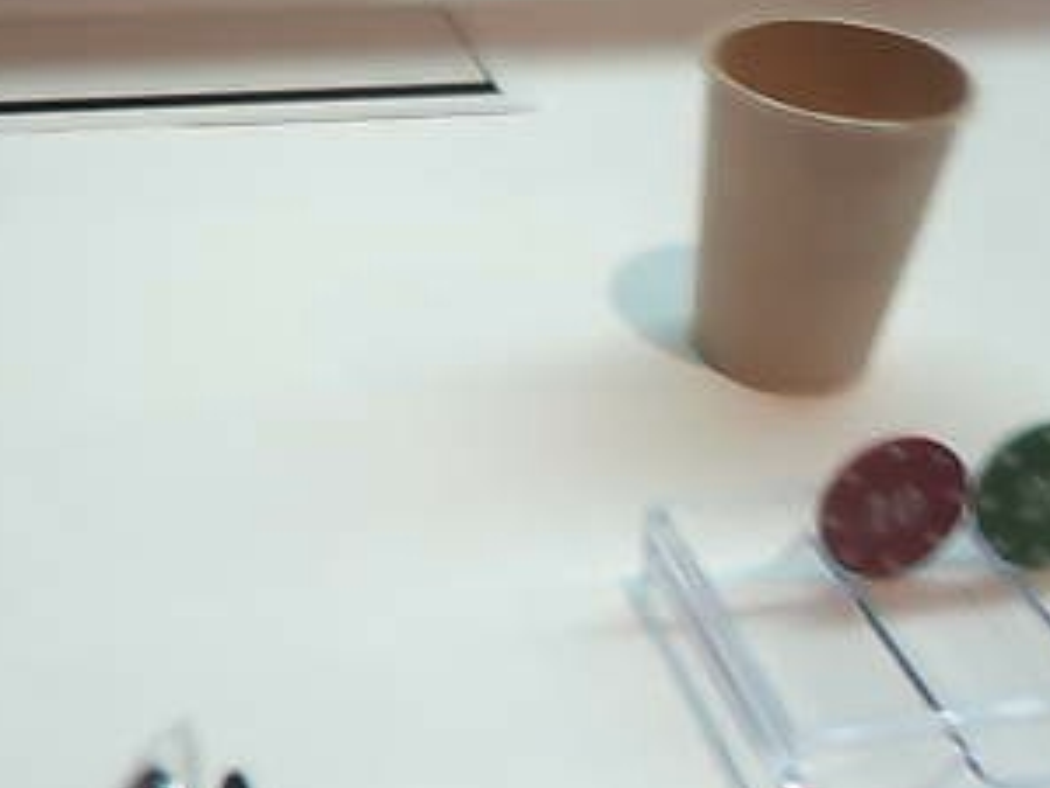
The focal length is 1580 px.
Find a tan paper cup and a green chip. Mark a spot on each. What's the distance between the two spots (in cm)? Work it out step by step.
Tan paper cup: pixel (838, 169), depth: about 41.5 cm
Green chip: pixel (1048, 485), depth: about 38.8 cm
Gap across the image: about 8.8 cm
Depth gap = 41.5 - 38.8 = 2.7 cm
Total distance = sqrt(gap across the image^2 + depth gap^2) = sqrt(8.8^2 + 2.7^2) = 9.2 cm
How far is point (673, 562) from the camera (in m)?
0.392
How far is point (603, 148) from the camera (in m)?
0.597
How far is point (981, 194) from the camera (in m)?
0.576
